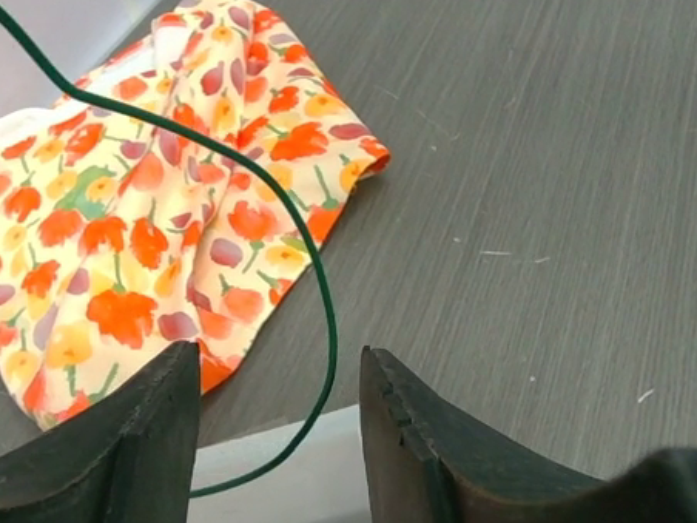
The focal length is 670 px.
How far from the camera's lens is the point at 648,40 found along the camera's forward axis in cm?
49.9

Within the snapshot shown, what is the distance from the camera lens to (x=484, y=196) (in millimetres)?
431

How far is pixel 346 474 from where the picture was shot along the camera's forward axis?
1.060 ft

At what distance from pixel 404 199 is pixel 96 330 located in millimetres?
211

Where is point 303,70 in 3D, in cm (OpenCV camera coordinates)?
(-3.6, -14.9, 52.2)

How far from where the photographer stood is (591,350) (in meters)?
0.34

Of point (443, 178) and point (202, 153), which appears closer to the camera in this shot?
point (443, 178)

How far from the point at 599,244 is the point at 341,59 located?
28.2 cm

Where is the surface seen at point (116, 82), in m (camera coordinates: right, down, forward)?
(-0.209, -0.161, 0.588)

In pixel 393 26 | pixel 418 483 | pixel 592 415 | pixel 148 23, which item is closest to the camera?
pixel 418 483

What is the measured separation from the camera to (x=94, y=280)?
39.3cm

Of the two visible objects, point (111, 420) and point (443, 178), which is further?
point (443, 178)

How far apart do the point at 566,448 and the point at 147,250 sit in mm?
272

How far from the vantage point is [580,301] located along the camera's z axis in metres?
0.36

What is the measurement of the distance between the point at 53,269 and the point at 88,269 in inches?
2.93

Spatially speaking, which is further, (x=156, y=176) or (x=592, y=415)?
(x=156, y=176)

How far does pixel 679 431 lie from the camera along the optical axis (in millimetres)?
310

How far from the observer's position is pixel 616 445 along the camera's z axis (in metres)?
0.31

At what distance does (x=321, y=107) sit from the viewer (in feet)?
1.58

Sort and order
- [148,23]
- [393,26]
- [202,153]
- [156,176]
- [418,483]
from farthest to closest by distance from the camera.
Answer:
[148,23] > [393,26] > [202,153] > [156,176] > [418,483]

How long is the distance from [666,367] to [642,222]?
0.10 meters

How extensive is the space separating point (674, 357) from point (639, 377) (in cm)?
2.1

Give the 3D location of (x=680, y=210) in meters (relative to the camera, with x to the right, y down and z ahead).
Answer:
(0.186, -0.028, 0.392)
